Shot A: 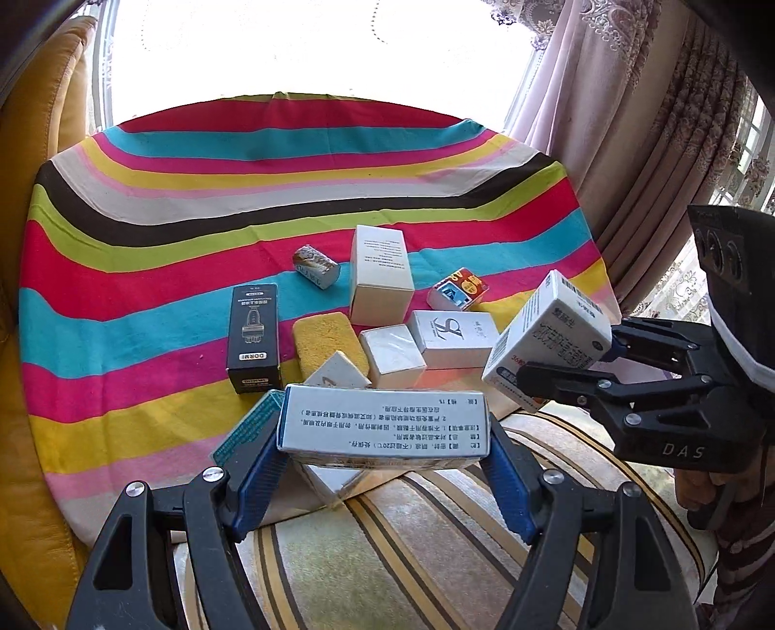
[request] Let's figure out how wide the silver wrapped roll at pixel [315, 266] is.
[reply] About 3.0 centimetres
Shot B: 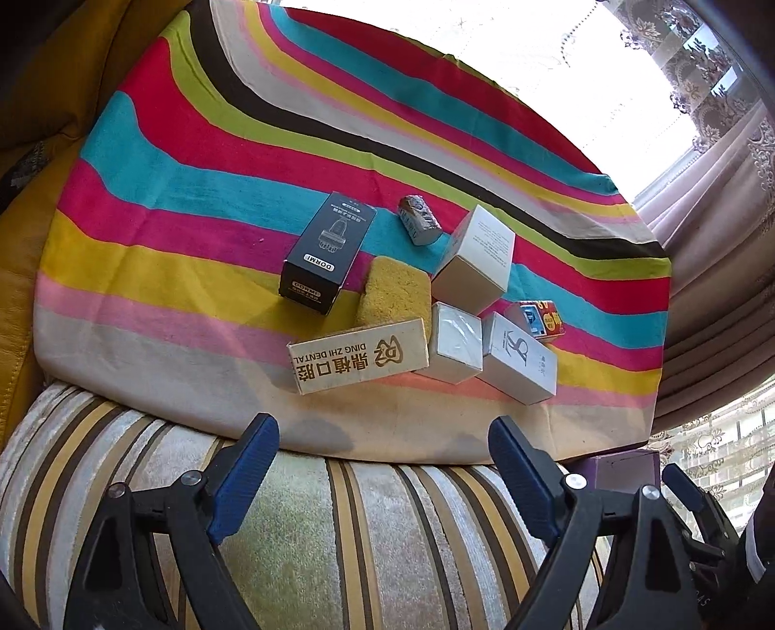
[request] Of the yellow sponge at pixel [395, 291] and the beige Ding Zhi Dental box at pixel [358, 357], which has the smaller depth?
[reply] The beige Ding Zhi Dental box
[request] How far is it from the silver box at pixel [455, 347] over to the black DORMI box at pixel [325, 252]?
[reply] About 10.4 centimetres
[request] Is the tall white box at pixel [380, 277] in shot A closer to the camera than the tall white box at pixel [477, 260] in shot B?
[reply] No
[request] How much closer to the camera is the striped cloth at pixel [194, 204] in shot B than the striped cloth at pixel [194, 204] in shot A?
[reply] 14.7 centimetres
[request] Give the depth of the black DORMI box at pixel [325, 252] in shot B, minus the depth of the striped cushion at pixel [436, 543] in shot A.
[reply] 4.9 centimetres
